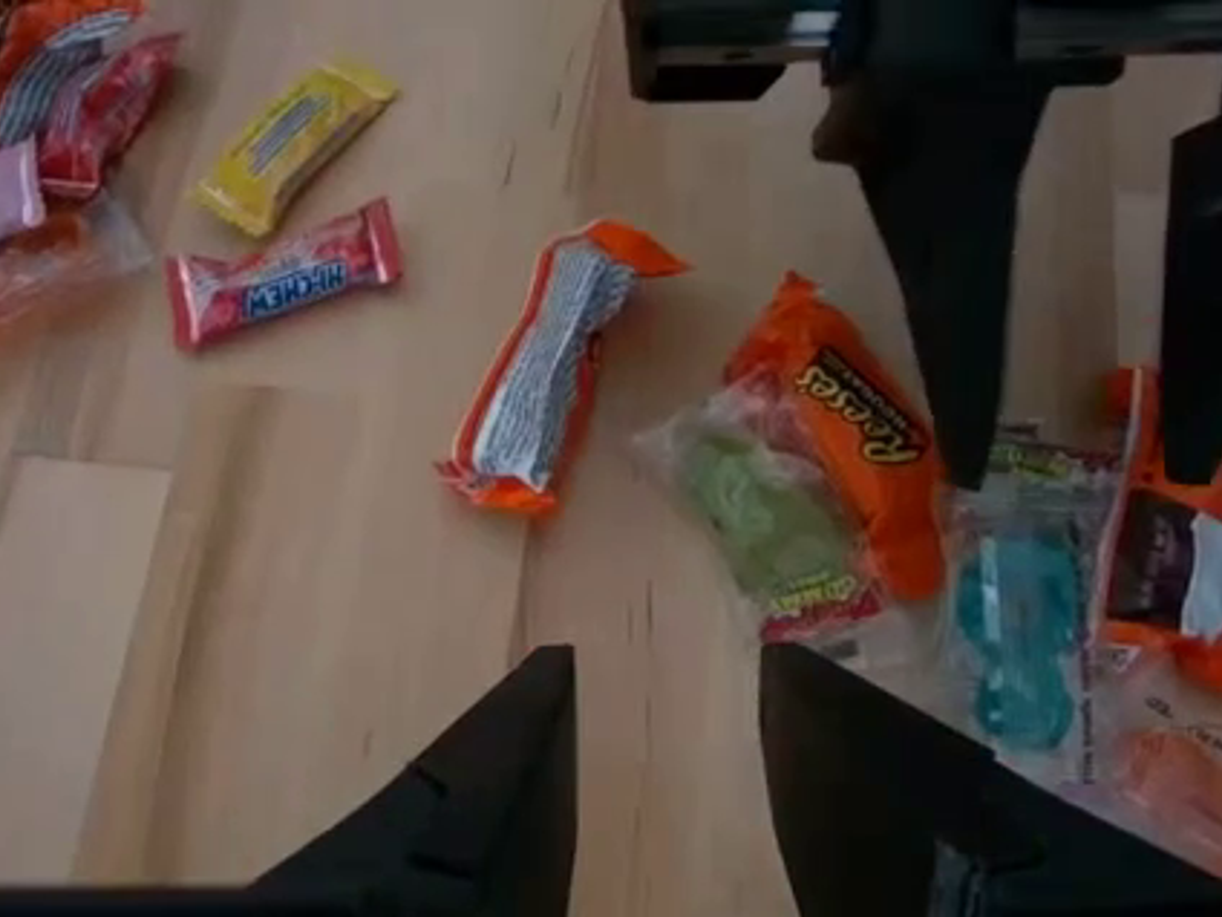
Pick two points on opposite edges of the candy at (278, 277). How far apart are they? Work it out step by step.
Actual span ≈ 6.0 cm
Endpoints: (175, 307), (397, 244)
Apparent span = √((397 - 175)² + (307 - 244)²) = 231 px
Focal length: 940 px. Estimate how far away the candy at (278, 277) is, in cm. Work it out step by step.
Depth = focal length × actual span / apparent span = 940 × 6.0 / 231 = 24.4 cm
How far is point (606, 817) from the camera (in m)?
0.21
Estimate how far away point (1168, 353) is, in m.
0.18
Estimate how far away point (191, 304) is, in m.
0.24
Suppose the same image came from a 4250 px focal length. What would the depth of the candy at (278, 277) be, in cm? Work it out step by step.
Depth = focal length × actual span / apparent span = 4250 × 6.0 / 231 = 110.4 cm
